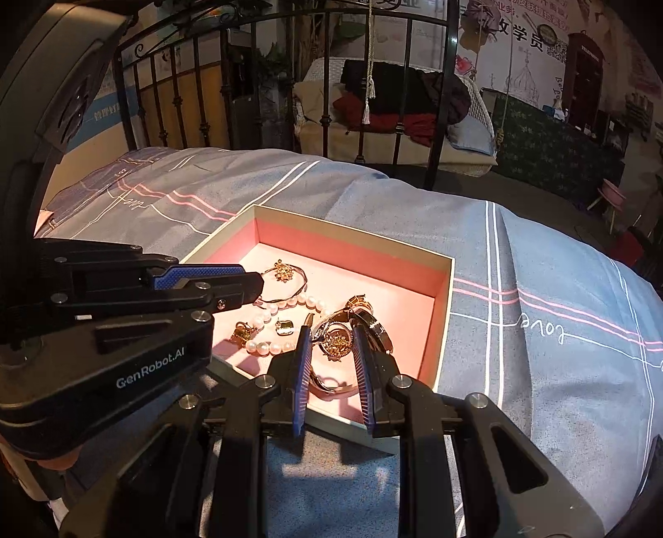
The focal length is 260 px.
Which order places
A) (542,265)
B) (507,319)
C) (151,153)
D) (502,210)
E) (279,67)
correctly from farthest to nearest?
(279,67)
(151,153)
(502,210)
(542,265)
(507,319)

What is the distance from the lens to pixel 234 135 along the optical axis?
2.576 ft

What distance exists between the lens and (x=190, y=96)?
2.148ft

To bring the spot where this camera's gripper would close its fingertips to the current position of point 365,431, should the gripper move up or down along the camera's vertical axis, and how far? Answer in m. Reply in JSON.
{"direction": "down", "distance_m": 0.044}

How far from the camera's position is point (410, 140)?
108.2cm

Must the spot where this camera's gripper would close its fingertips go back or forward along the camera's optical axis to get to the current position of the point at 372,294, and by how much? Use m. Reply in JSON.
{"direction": "forward", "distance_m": 0.096}

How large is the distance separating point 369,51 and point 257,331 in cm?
73.1

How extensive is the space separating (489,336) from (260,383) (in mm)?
199

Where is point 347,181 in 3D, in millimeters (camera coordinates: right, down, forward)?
(26, -129, 368)

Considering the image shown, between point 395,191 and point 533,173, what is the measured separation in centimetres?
224.0

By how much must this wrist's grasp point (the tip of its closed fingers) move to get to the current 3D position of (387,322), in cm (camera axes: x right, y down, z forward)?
(4.6, 0.9, 7.4)

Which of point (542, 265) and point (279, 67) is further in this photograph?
point (279, 67)

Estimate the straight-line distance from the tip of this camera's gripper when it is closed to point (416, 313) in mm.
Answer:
109

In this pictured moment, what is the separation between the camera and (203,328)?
7.3 cm

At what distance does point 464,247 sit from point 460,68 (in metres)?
2.366

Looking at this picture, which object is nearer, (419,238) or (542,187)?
(419,238)

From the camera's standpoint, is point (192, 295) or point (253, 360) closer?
point (192, 295)

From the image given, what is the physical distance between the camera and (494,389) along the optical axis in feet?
0.484

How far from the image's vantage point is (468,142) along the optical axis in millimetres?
1044

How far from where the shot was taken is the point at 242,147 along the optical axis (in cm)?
87.4

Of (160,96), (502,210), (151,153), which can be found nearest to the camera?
(502,210)

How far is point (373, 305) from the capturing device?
0.709 ft

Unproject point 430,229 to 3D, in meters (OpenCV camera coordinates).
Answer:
(0.121, -0.046, 0.291)

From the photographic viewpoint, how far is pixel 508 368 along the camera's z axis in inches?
6.18

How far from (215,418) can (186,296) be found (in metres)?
0.046

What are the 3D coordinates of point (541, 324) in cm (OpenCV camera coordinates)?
(20.5, 5.5, 18.0)

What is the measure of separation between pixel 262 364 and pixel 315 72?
165.2 cm
